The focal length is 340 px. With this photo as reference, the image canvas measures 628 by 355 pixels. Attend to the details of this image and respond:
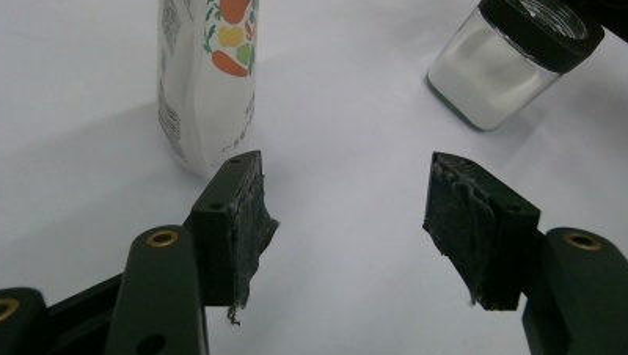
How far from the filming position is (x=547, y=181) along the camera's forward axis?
259 millimetres

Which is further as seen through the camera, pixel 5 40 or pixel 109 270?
pixel 5 40

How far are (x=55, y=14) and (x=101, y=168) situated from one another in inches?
4.40

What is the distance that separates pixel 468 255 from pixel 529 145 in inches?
9.52

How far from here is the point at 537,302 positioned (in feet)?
0.223

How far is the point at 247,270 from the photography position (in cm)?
8.5

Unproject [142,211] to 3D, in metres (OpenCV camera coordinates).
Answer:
(-0.079, 0.015, 0.156)

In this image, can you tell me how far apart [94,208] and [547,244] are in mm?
166

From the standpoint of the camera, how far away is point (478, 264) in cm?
7.9

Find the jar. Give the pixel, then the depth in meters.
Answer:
(504, 62), 0.223 meters

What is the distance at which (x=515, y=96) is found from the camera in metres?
0.232

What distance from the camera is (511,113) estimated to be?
244mm

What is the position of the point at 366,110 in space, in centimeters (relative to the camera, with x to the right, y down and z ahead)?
(3.7, -4.7, 23.8)

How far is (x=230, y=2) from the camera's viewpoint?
127 mm

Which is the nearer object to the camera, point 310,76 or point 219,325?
point 219,325

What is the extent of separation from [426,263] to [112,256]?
155 millimetres

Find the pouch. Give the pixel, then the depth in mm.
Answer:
[209, 71], 130 mm

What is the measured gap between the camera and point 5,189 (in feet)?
0.469

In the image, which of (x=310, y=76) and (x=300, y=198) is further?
(x=310, y=76)
